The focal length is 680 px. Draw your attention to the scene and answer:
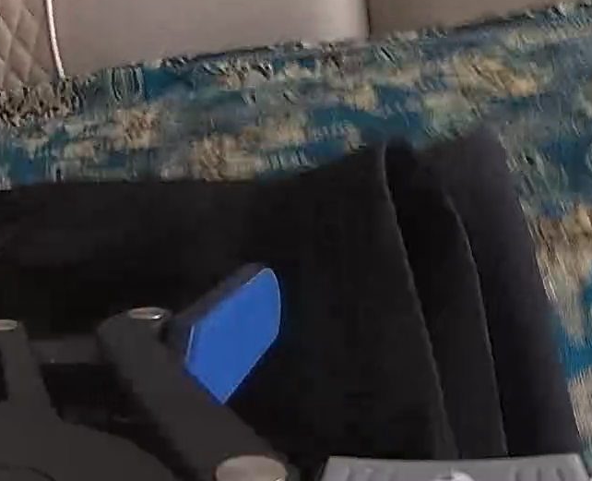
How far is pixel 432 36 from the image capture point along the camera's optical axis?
542 mm

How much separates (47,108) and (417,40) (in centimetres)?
33.0

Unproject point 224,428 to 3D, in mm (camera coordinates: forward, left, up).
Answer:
(73, 8, -21)

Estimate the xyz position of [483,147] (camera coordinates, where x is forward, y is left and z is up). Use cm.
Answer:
(29.6, -8.3, 4.1)

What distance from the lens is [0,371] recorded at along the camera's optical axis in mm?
91

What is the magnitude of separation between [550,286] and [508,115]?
5.67 inches

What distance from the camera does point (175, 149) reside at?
40.9 cm

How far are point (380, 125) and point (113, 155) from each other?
0.551ft

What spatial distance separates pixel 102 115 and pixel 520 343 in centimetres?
38.8

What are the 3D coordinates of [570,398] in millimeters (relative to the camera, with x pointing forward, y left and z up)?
(202, -83, -52)

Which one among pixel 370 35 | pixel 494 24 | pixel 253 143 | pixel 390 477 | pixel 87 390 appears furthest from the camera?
pixel 370 35

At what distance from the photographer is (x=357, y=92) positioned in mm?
434

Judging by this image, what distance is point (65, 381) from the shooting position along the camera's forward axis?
0.295 feet

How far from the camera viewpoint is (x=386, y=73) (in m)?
0.46

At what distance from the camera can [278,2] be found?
581mm

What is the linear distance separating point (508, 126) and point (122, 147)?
0.24 meters

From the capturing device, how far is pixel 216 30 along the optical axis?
58.8cm

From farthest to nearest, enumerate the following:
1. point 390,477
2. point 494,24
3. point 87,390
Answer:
point 494,24 > point 87,390 > point 390,477

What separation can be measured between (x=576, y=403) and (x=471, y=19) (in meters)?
0.44

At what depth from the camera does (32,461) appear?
0.07 meters

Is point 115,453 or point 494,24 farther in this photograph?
point 494,24

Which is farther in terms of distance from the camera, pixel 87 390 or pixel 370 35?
pixel 370 35
